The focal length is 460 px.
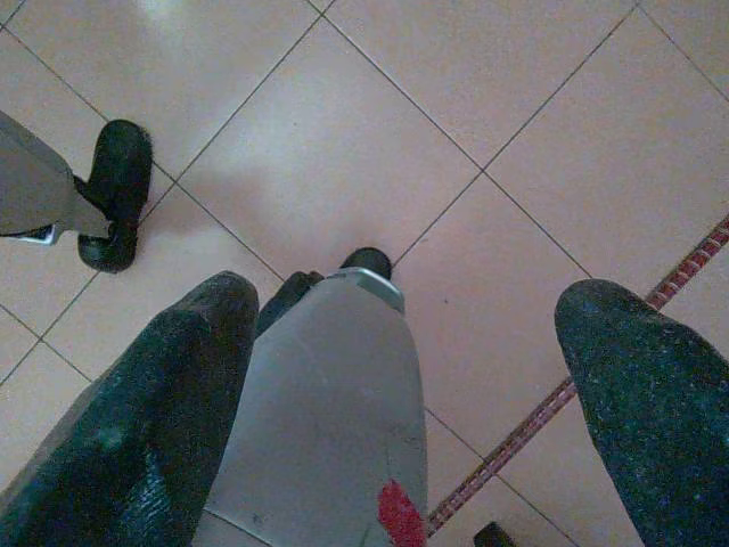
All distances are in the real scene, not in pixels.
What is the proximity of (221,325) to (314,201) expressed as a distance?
55.3 cm

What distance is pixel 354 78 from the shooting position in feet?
1.960

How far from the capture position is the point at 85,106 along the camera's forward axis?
0.593 meters

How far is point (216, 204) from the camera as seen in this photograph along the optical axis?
24.24 inches

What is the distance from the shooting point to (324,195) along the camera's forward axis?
2.033 feet

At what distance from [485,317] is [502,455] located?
202mm

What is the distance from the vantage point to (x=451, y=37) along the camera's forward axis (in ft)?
1.955

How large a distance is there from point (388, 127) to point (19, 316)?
0.567 m

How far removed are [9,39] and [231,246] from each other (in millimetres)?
374

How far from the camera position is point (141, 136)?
0.591m

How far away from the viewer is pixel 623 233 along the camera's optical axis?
632 mm

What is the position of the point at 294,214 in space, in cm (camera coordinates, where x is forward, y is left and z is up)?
(62.2, 9.8, 7.0)

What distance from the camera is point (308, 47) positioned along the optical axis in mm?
590

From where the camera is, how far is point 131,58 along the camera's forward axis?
1.920 ft

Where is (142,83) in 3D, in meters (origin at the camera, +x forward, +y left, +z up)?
(0.591, 0.291, 0.237)

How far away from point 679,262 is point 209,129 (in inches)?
26.10

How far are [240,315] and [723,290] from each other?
29.53 inches

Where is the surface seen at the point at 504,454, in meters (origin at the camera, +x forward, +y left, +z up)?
(0.652, -0.196, -0.268)
